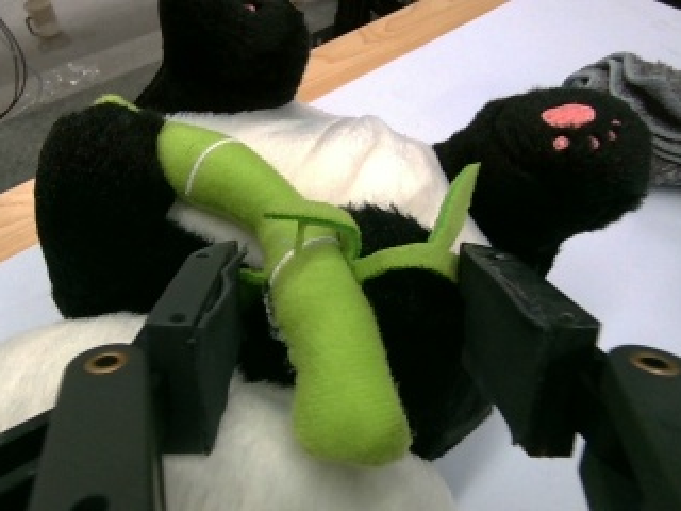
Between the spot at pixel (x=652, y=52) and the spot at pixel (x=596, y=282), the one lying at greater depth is the spot at pixel (x=652, y=52).
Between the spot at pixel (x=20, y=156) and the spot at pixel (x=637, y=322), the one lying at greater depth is the spot at pixel (x=20, y=156).
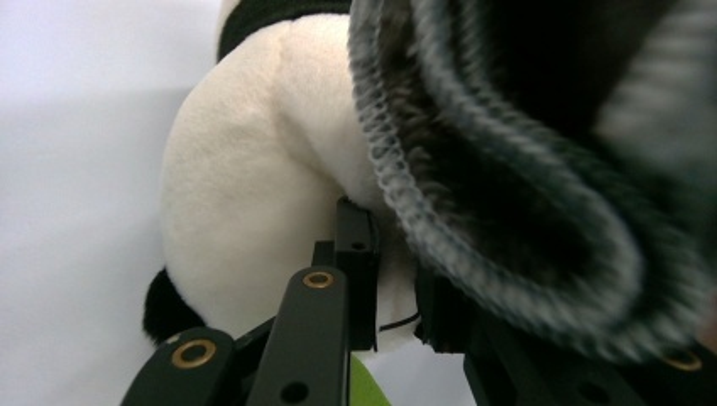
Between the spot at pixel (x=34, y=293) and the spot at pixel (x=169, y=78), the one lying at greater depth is the spot at pixel (x=169, y=78).
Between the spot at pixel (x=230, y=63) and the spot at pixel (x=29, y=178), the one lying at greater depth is the spot at pixel (x=29, y=178).
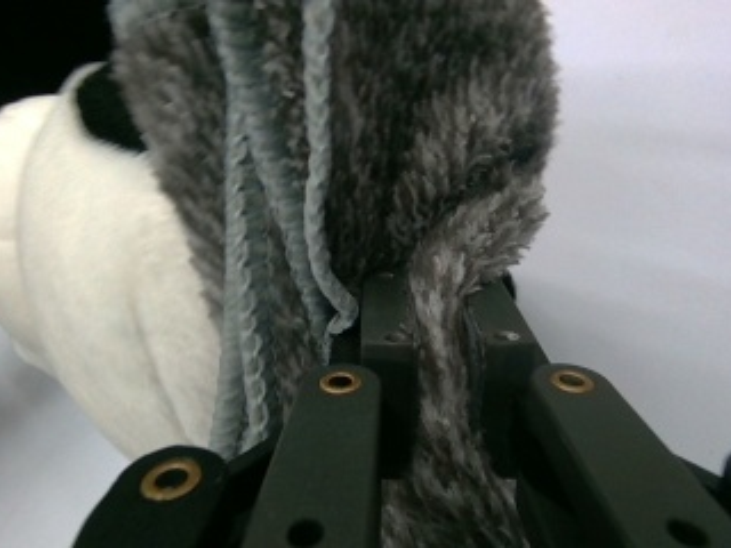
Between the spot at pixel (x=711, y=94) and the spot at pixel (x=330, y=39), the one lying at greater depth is the spot at pixel (x=711, y=94).
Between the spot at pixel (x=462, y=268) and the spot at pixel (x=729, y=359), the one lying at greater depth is the spot at pixel (x=729, y=359).
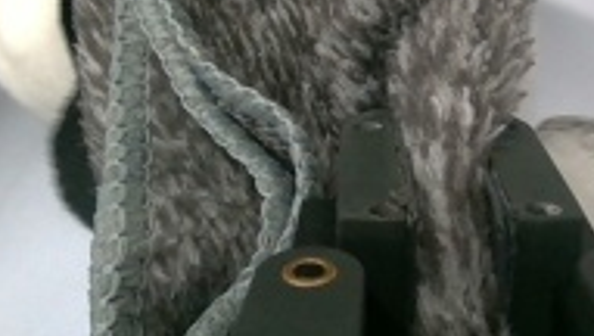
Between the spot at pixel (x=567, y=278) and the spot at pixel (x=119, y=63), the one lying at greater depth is the spot at pixel (x=119, y=63).
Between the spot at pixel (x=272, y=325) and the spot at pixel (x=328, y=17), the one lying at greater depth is the spot at pixel (x=328, y=17).
